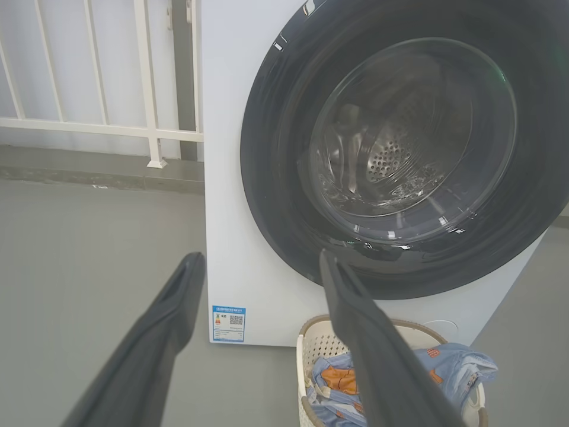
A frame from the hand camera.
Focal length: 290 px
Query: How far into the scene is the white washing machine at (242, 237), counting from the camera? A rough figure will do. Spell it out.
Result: forty-eight centimetres
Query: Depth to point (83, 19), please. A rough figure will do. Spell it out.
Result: ninety centimetres
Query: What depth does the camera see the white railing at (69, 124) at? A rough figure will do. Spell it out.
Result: one hundred seven centimetres
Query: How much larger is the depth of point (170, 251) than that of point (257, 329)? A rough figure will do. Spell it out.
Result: twenty-nine centimetres
